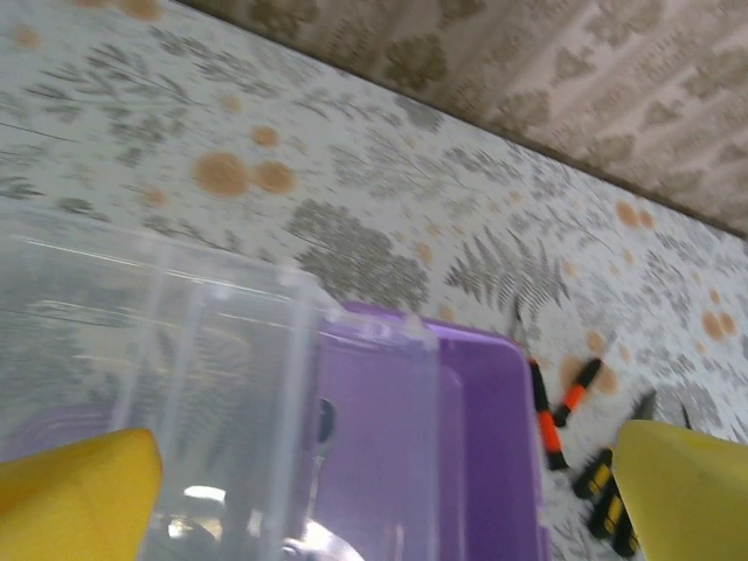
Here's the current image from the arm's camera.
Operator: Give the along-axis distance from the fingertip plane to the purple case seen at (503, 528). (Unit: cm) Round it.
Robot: 12 centimeters
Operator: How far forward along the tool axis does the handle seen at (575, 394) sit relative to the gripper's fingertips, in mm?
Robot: 259 millimeters
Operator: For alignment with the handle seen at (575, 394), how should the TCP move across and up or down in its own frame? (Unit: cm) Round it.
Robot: 18 centimeters to the right, 20 centimeters down
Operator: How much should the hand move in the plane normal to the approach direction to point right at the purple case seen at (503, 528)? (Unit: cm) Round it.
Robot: 8 centimeters to the right, 20 centimeters down
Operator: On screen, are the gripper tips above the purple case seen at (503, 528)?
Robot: yes
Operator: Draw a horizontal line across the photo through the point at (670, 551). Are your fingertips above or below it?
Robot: above
